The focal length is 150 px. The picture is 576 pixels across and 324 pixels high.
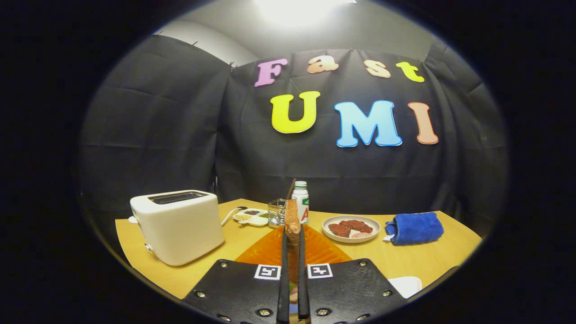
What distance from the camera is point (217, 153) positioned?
1.043 m

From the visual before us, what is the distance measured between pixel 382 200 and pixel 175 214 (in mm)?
815

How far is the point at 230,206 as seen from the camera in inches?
27.89

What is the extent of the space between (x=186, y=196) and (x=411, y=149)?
942 millimetres

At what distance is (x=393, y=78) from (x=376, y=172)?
73.6cm

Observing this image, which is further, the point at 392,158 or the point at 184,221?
the point at 392,158

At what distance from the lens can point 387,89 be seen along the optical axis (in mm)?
629

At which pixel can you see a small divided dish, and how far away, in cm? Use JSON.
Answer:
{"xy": [252, 217], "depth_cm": 54.8}

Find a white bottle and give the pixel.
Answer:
(300,208)

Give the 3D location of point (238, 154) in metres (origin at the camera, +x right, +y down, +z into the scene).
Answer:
(-0.369, -0.108, 0.954)

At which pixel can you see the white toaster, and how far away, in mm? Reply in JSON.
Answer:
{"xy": [177, 225], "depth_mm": 196}

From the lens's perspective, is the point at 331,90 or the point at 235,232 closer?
the point at 235,232

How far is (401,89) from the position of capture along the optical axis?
589mm

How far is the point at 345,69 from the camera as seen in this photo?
0.728 metres

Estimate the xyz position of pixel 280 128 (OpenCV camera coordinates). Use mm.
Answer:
(-78, -277, 870)

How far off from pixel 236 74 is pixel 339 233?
5.130ft

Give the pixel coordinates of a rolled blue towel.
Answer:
(413, 228)

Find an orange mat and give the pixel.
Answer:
[321, 249]

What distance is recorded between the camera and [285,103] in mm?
873

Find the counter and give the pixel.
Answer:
[418,258]

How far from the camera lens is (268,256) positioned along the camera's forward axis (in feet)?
0.278

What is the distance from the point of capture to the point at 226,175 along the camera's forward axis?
1.002 metres
